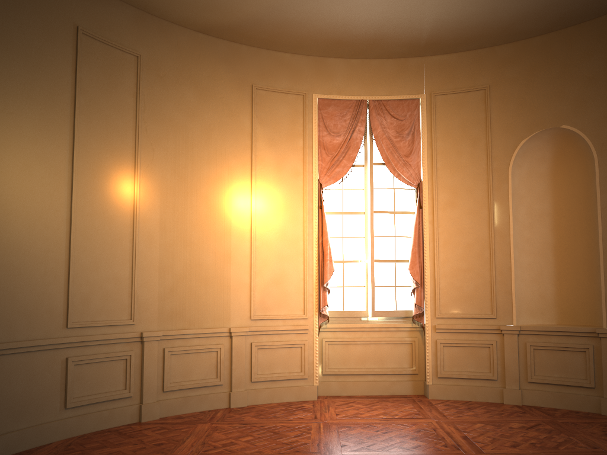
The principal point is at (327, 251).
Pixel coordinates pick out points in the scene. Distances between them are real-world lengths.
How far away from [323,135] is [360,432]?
142 inches

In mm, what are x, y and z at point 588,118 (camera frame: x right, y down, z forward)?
(2858, -1456, 5752)

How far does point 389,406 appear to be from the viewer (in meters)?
5.89

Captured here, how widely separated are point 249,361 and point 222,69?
343 cm

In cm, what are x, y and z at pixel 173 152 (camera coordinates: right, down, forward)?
(-168, -108, 572)

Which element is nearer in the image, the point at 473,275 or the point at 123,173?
the point at 123,173

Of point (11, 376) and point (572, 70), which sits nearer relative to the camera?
point (11, 376)

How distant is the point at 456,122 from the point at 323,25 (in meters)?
1.99

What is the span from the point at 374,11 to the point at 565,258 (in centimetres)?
358

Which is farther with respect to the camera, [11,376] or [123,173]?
[123,173]

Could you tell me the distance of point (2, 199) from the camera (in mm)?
4199

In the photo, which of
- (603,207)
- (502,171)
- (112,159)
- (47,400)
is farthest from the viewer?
(502,171)

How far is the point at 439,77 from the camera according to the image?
660 centimetres

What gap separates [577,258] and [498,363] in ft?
5.04

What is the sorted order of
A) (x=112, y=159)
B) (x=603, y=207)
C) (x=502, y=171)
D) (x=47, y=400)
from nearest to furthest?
(x=47, y=400) → (x=112, y=159) → (x=603, y=207) → (x=502, y=171)

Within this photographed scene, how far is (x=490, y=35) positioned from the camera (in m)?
6.13

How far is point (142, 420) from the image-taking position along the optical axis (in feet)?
17.1

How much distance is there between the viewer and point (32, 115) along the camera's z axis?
4491 mm

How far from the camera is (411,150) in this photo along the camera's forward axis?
658 centimetres

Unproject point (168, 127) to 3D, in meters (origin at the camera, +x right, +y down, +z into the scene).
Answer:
(-1.73, -1.35, 5.70)

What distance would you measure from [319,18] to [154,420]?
15.0ft

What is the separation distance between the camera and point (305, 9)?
219 inches

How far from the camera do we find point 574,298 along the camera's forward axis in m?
6.16
